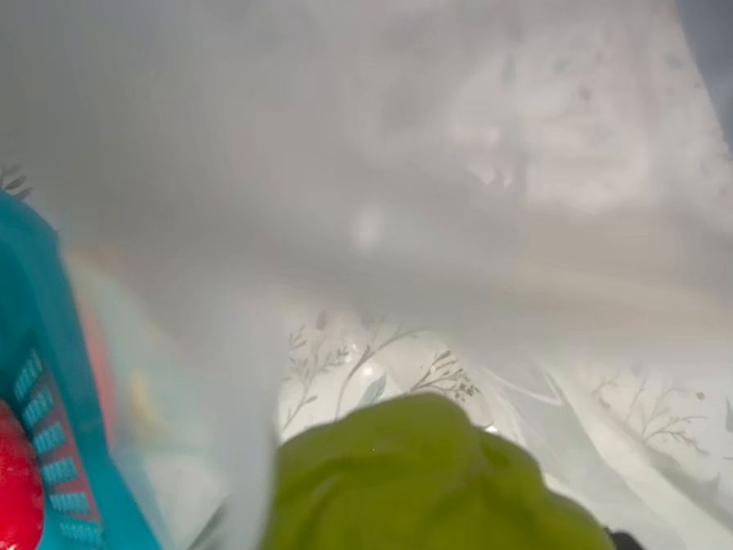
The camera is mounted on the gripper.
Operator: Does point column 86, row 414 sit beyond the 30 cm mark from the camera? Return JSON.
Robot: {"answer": false}
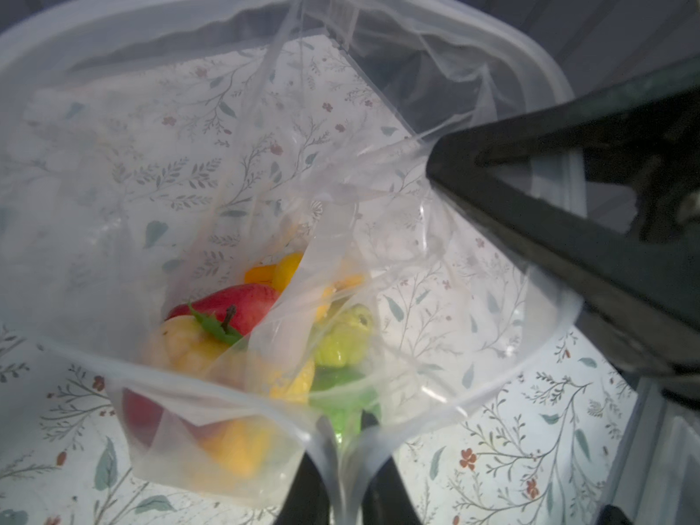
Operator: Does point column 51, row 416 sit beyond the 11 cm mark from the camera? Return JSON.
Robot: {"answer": true}
